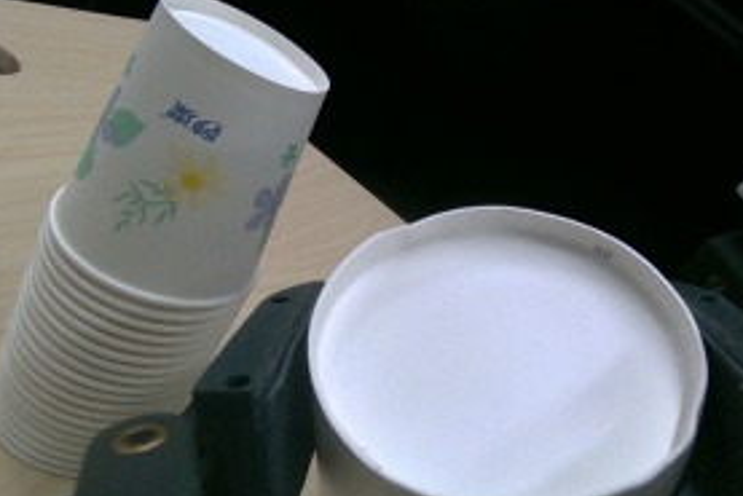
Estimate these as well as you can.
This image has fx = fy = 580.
Q: The top cup at (164, 213) stays where it is. Does the white paper cup at (508, 371) need to be moved left or right to reach it?
A: left
Q: With the top cup at (164, 213) as the fixed target, is the white paper cup at (508, 371) moved down or up in the image?
A: up
Q: Does the white paper cup at (508, 371) lie closer to the camera than the top cup at (164, 213), or farther from it?
A: closer
